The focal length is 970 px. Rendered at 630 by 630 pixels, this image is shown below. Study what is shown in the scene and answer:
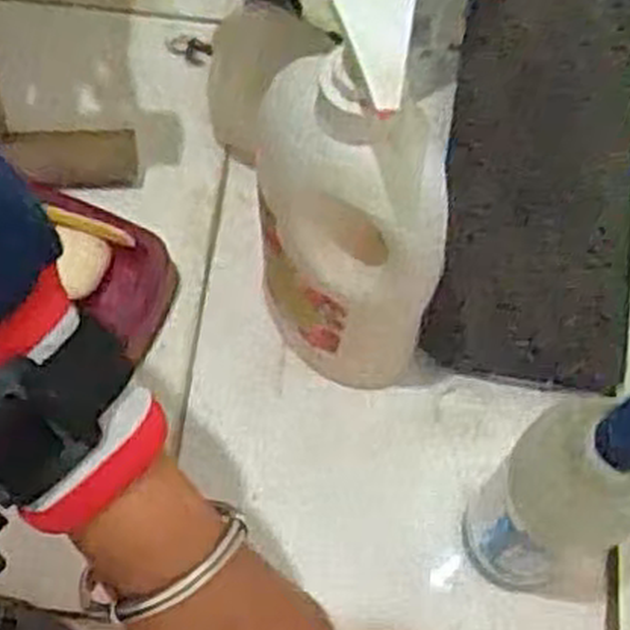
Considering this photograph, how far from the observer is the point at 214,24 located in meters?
0.66

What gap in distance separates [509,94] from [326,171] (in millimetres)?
253

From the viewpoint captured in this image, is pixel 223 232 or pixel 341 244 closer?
pixel 341 244

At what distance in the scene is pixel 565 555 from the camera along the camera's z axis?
419 millimetres

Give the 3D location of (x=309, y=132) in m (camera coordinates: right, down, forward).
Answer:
(-0.002, -0.076, 0.409)

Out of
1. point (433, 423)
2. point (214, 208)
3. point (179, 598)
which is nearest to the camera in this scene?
point (179, 598)

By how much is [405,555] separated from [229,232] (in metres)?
0.23

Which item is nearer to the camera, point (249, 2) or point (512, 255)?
point (512, 255)

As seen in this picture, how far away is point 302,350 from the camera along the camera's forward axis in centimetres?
56.7

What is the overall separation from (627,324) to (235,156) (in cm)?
26.6

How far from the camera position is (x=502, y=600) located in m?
0.52

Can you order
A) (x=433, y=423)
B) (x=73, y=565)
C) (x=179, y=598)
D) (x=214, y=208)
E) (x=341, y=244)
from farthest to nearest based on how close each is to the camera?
(x=214, y=208) → (x=433, y=423) → (x=73, y=565) → (x=341, y=244) → (x=179, y=598)

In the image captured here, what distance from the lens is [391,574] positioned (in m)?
0.53

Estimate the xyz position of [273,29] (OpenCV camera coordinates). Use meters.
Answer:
(-0.027, -0.187, 0.644)

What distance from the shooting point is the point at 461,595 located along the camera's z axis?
1.714 feet

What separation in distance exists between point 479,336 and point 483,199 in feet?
0.29

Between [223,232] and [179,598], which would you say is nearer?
[179,598]

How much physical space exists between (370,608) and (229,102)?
330mm

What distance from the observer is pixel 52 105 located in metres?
0.65

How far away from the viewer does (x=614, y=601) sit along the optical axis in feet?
1.69

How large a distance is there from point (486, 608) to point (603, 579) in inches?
2.54

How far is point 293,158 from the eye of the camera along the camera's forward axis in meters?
0.43

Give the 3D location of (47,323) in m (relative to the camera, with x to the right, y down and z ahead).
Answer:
(-0.076, 0.002, 0.276)
